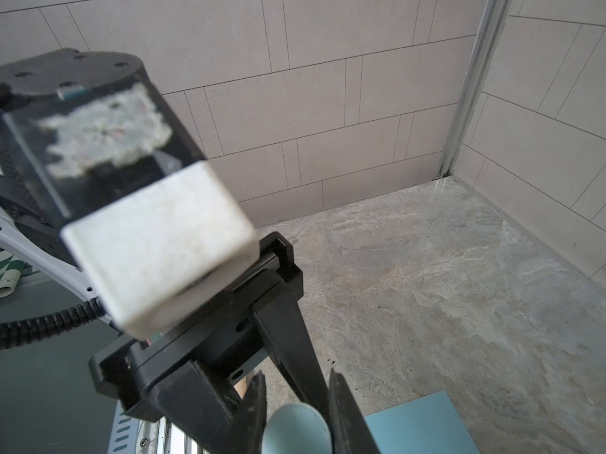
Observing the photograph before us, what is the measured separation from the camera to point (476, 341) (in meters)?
0.415

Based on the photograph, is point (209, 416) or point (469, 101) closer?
point (209, 416)

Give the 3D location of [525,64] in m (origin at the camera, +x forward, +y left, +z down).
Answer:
(0.548, -0.451, -0.305)

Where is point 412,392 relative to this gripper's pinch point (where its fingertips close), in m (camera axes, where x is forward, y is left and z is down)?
(0.278, -0.167, 0.176)

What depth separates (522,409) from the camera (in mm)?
344

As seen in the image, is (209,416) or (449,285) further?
(449,285)

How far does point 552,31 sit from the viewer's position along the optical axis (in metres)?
0.500

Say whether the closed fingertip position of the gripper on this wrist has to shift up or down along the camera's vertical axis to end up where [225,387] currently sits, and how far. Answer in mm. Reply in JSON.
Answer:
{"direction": "down", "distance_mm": 18}

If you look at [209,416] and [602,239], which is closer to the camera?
[209,416]

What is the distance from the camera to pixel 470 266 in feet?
1.703

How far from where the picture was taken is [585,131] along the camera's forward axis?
0.474 m

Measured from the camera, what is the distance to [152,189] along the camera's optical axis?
1.98 inches

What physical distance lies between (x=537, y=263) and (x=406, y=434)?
42.3 cm

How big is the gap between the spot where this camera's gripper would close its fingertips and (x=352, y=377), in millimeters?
352

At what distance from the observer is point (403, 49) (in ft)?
1.906

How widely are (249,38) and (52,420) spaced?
0.684 meters

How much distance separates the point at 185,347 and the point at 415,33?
694mm

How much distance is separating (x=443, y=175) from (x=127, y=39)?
32.09 inches

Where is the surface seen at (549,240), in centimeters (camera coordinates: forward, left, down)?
(55.7, -53.2, 2.9)

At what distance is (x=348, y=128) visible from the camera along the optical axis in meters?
0.649

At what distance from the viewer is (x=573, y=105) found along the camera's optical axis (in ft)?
1.590

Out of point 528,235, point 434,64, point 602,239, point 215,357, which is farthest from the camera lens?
point 434,64

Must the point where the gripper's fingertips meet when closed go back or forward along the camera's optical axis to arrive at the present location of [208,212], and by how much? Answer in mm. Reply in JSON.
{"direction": "back", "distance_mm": 39}

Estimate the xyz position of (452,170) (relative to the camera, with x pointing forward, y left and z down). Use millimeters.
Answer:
(779, -446, -154)

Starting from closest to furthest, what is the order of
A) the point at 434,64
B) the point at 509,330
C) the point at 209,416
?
the point at 209,416 < the point at 509,330 < the point at 434,64

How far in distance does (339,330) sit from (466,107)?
24.22 inches

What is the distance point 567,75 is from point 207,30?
648mm
